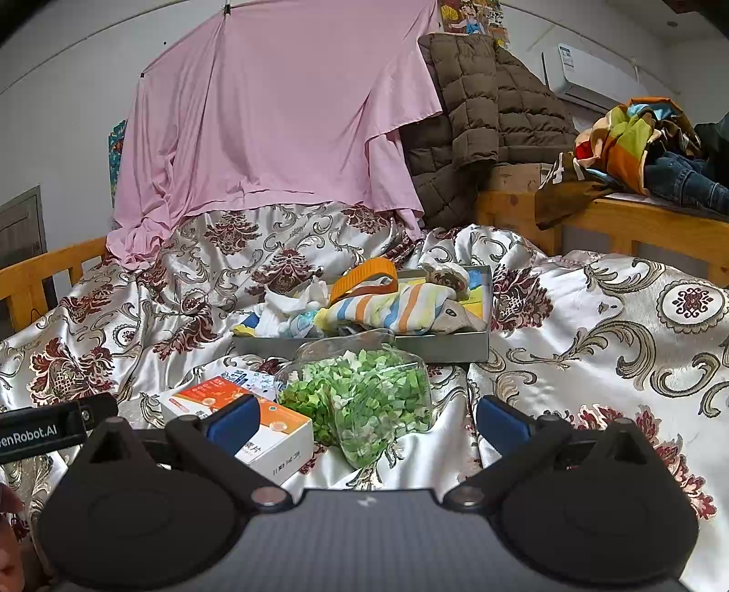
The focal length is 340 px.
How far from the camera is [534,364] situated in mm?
335

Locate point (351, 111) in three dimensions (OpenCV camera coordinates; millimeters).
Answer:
(-63, -763, 1089)

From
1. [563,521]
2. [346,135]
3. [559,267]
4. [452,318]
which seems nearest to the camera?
[563,521]

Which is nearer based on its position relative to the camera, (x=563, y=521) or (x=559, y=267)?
(x=563, y=521)

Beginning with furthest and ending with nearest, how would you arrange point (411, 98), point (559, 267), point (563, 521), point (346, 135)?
point (346, 135)
point (411, 98)
point (559, 267)
point (563, 521)

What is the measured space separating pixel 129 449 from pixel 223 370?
1.191ft

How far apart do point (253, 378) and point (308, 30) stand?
1362mm

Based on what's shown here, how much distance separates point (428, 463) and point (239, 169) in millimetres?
1163

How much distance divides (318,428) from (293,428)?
0.125 feet

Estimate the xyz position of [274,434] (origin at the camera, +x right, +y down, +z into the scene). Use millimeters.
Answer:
(-75, 93, 248)

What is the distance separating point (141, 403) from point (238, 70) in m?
1.248

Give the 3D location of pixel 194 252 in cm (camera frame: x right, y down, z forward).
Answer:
(-43.3, -16.0, 75.2)

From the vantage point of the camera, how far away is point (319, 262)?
2.436 ft

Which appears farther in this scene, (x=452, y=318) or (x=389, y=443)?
(x=452, y=318)

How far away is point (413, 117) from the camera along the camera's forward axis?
840 mm

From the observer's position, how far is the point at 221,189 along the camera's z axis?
1076 mm

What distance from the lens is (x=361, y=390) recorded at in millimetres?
282

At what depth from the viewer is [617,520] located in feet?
0.127

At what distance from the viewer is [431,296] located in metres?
0.378

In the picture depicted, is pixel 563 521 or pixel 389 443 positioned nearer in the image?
pixel 563 521

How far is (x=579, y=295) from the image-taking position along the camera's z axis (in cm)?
35.0

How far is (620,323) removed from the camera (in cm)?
28.3

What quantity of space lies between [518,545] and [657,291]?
0.346 metres
